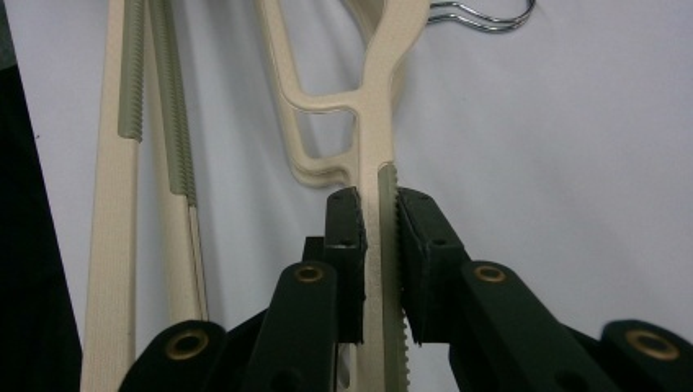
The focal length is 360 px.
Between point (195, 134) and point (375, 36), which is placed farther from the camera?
point (195, 134)

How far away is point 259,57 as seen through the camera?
18.3 centimetres

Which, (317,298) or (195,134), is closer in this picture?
(317,298)

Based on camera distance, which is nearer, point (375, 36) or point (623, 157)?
point (375, 36)

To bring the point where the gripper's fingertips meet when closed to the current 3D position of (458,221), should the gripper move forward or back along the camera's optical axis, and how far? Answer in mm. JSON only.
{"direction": "forward", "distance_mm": 44}

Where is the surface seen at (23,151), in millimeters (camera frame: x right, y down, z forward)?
(-237, -33, 259)

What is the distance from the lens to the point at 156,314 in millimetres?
129

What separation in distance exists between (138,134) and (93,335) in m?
0.05

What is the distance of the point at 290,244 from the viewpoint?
5.94 inches

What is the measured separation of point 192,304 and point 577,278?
15.3cm

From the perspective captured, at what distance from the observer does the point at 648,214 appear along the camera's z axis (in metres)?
0.16

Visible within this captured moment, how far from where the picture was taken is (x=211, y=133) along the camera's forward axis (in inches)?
6.61

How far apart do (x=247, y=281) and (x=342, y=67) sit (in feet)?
0.37

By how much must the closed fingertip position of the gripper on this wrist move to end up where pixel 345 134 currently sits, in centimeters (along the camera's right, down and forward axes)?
(-0.9, -3.5, 5.6)

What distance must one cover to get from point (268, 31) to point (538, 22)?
14.6 cm

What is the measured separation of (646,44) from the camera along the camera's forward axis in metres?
0.19

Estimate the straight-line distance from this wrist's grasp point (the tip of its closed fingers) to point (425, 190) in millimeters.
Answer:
57

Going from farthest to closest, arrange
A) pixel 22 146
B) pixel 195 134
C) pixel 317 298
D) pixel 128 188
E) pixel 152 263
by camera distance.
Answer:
pixel 22 146
pixel 195 134
pixel 152 263
pixel 128 188
pixel 317 298

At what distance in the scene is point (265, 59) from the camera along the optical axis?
0.18 meters

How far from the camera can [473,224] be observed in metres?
0.16

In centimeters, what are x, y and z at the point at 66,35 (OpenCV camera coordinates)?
(-14.6, -8.4, 18.4)

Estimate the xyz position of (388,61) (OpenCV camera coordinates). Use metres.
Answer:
(0.013, -0.040, 0.106)

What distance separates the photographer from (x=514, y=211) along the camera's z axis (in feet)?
0.52

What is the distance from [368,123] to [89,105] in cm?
15.2

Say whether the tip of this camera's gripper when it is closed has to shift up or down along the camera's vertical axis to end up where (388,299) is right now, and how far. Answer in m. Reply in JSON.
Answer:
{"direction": "down", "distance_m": 0.018}

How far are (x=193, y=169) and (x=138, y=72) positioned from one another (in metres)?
0.07

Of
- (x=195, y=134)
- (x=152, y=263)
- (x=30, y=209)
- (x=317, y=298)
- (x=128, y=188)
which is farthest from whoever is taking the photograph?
(x=30, y=209)
